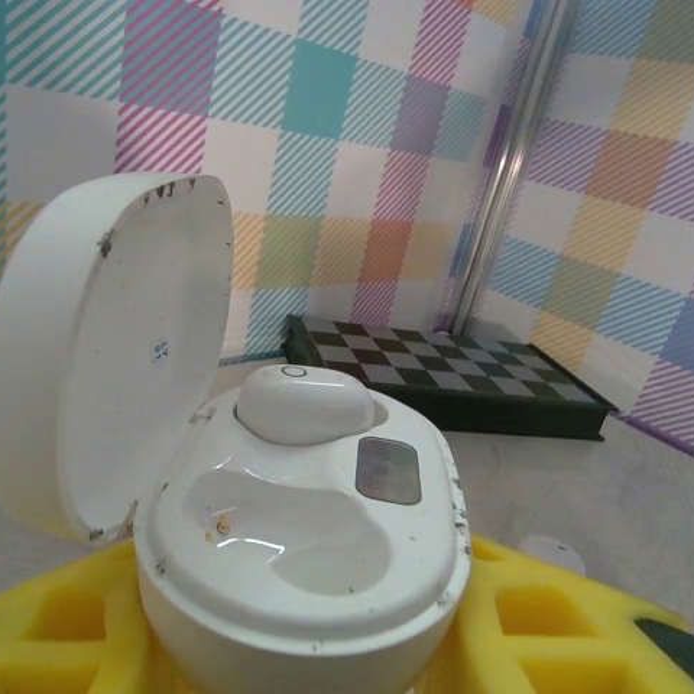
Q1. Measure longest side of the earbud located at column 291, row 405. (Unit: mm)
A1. Approximately 21 mm.

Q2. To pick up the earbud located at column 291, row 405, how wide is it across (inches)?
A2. Approximately 0.5 in.

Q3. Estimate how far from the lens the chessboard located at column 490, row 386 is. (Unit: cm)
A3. Approximately 62.4 cm.

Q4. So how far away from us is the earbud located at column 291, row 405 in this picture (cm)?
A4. Approximately 8.0 cm.

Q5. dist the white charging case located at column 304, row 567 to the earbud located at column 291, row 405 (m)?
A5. Approximately 0.026 m.

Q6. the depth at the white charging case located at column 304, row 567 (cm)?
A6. Approximately 6.0 cm.

